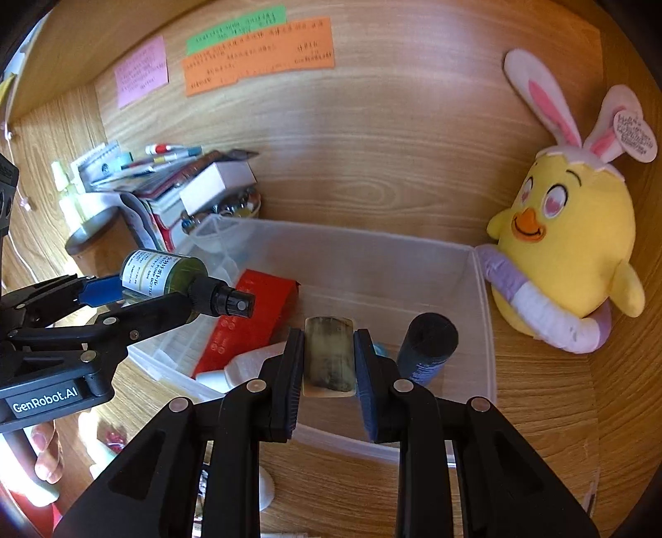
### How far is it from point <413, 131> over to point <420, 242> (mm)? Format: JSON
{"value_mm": 132}

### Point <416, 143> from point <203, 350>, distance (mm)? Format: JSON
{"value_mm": 301}

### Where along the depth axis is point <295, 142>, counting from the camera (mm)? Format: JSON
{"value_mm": 275}

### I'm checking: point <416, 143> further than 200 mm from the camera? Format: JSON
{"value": true}

